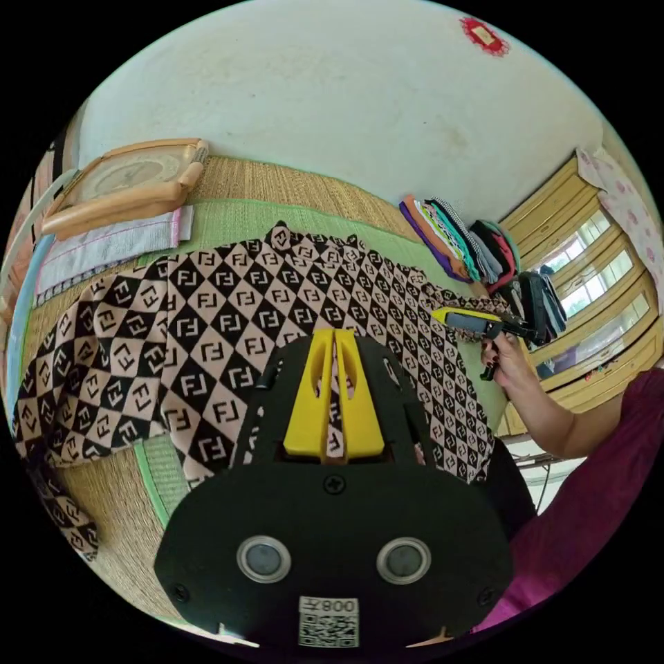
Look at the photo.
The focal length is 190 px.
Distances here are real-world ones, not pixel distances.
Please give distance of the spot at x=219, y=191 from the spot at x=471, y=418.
0.837m
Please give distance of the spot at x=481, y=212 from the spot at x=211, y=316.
1.808m
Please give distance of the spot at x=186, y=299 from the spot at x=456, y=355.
0.599m
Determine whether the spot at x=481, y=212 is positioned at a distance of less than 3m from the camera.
yes
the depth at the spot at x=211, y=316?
0.233m
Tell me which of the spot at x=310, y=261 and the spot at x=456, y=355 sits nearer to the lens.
the spot at x=310, y=261
